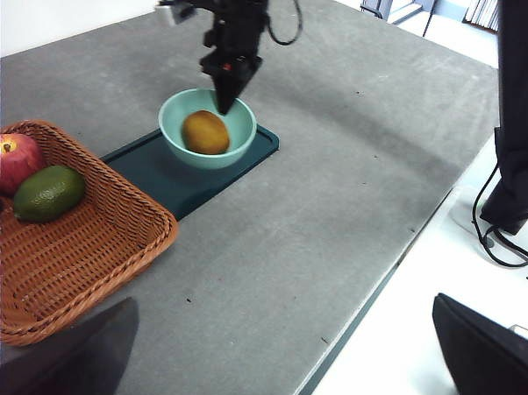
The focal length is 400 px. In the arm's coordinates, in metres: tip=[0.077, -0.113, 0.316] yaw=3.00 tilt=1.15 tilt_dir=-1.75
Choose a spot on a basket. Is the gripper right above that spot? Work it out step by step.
Basket: pixel (65, 263)
Spot straight below the gripper: below the picture
Error right in the picture ≈ -0.233 m
Error up in the picture ≈ 0.214 m
Picture right, in the arm's axes = (cos(yaw), sin(yaw)) = (cos(3.00), sin(3.00)) = (-0.990, 0.141)
Picture up, in the arm's axes = (-sin(yaw), cos(yaw)) = (-0.141, -0.990)
Move = error right × picture right + error up × picture up = -0.233 × (-0.990, 0.141) + 0.214 × (-0.141, -0.990) = (0.200, -0.245) m
Goal = tip + move = (0.077, -0.113) + (0.200, -0.245) = (0.277, -0.358) m
Distance to move = √(0.200² + (-0.245)²) = 0.316 m
Lined up (within 0.02 m)? 0.316 ≥ 0.02, so no
